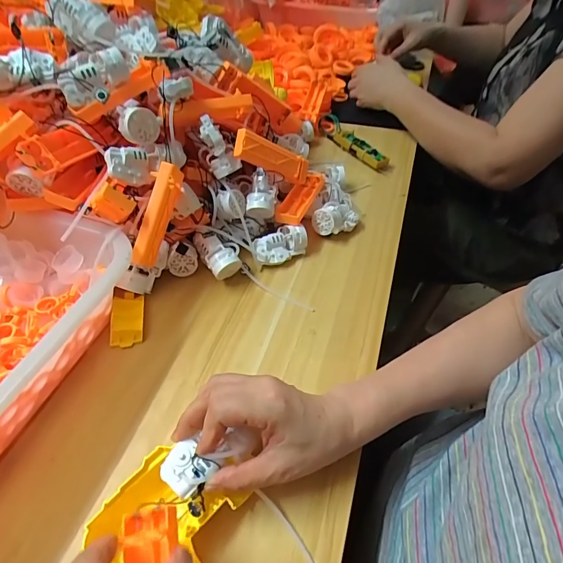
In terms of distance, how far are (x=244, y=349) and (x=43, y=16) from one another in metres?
0.429

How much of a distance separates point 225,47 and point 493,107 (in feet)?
1.676

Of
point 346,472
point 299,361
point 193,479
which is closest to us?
point 193,479

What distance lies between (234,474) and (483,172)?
0.568 metres

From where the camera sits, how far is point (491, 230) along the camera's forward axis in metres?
0.765

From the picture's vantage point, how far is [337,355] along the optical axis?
1.366 ft

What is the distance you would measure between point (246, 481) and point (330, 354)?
0.165m

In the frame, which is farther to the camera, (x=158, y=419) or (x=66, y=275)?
(x=66, y=275)

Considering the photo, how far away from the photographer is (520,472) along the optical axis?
21.2cm

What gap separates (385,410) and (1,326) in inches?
14.96

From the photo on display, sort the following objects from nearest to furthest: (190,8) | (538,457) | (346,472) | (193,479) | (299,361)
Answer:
1. (538,457)
2. (193,479)
3. (346,472)
4. (299,361)
5. (190,8)

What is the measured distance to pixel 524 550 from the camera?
0.193m

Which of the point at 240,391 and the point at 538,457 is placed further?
the point at 240,391

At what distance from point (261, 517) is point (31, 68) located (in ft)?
1.555

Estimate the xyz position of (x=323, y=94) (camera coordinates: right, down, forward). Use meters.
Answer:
(0.081, -0.364, 0.771)

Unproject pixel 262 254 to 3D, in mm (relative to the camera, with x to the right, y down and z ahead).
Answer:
(-24, -34, 487)

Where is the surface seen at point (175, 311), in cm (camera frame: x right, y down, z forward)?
(-12.0, 3.5, 45.0)

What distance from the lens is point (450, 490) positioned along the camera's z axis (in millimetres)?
312

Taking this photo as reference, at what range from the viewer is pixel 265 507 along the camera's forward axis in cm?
31.3

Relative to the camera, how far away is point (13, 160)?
385mm

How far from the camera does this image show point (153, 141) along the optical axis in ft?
1.382

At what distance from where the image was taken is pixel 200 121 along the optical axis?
443 millimetres

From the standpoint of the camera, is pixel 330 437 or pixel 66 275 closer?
pixel 330 437
